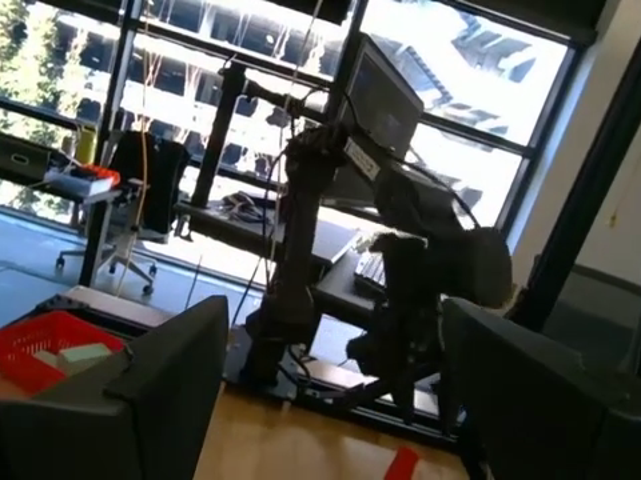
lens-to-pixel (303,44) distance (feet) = 11
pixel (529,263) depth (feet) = 11
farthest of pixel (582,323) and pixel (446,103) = pixel (446,103)
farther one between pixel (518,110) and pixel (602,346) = pixel (518,110)
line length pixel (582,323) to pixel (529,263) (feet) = 6
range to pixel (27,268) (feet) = 9
